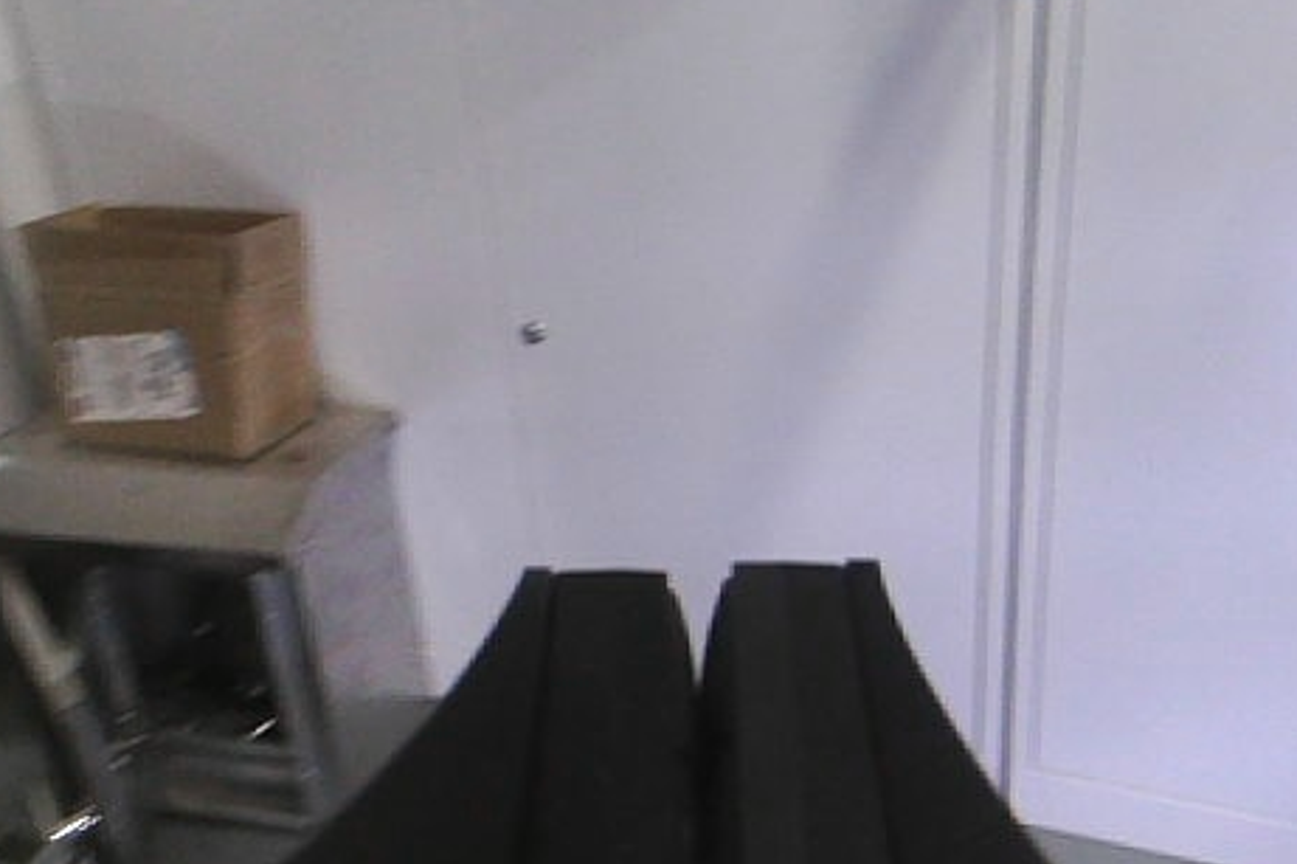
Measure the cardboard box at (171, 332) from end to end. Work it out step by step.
True size ~ 24.4 cm
Opposite edges: (46, 332), (310, 332)
Size in the image = 310 - 46 = 264 px
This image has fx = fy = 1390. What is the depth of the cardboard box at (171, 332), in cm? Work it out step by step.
Distance from the camera = focal length * true size / size in the image = 1390 * 24.4 / 264 = 128.5 cm
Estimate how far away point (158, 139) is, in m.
1.377
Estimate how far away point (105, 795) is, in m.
1.357
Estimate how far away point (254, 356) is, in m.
1.314
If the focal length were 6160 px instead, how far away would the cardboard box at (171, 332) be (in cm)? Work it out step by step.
Distance from the camera = focal length * true size / size in the image = 6160 * 24.4 / 264 = 569.3 cm
